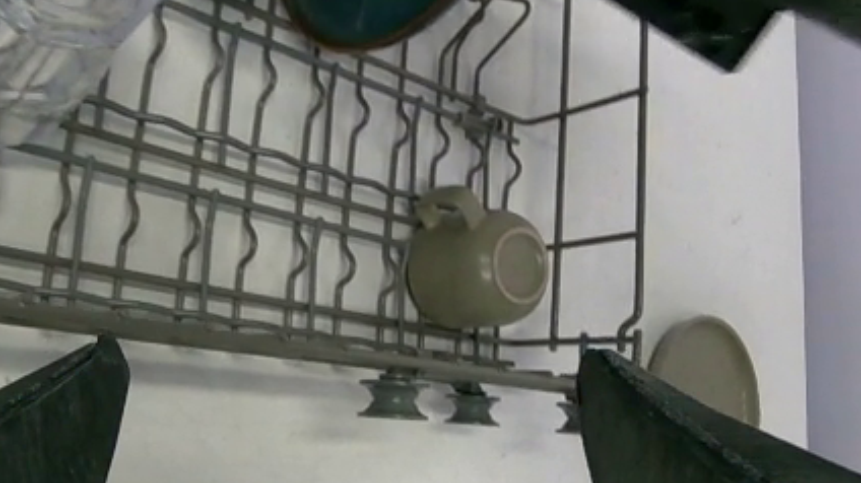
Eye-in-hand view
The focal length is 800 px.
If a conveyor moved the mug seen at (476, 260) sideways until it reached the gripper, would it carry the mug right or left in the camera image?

Left.

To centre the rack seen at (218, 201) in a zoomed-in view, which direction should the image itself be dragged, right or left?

Right.

